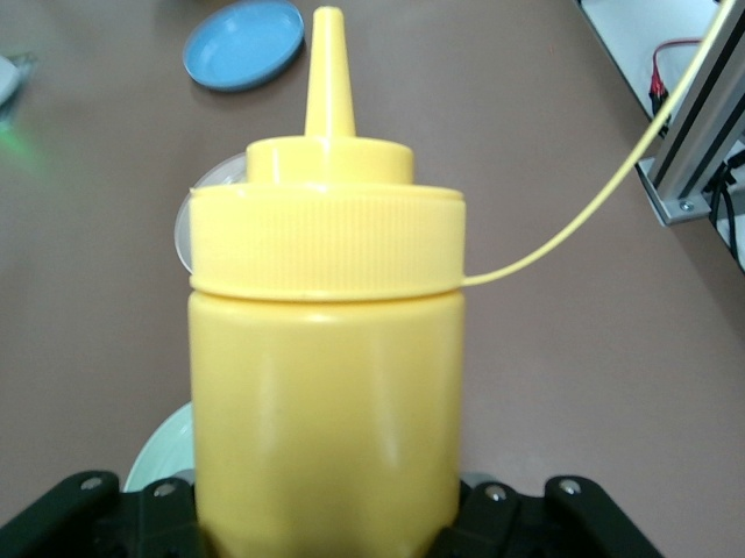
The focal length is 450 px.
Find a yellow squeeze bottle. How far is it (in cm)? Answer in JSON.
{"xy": [327, 301], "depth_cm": 7.5}
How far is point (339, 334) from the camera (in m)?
0.074
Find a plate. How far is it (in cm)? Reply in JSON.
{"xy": [241, 47], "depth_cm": 73.2}
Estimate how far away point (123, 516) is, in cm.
10.1
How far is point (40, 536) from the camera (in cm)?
8.5
